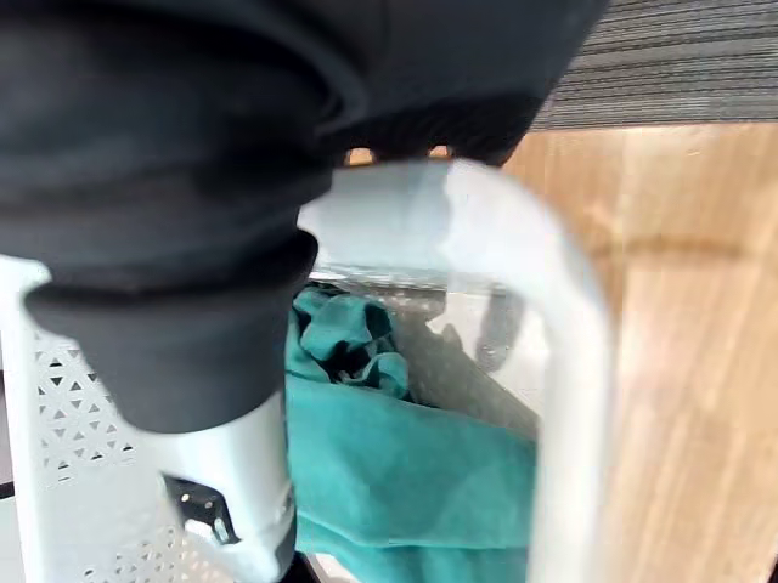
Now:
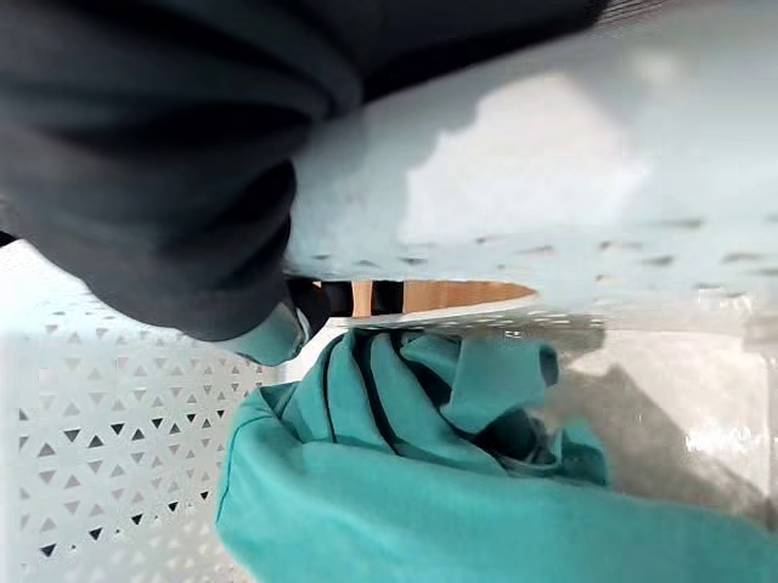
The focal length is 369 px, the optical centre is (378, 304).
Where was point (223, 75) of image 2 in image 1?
on the gripper
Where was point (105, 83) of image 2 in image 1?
on the gripper
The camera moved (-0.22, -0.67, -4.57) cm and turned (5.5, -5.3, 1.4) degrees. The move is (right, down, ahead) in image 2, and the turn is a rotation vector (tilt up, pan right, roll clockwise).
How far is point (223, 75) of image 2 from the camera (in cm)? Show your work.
Match in image 1: it moves with the camera, so can't triangulate
Depth by eye ≈ 3.9 cm
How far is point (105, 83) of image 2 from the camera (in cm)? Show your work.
Match in image 1: it moves with the camera, so can't triangulate
Depth by eye ≈ 3.4 cm
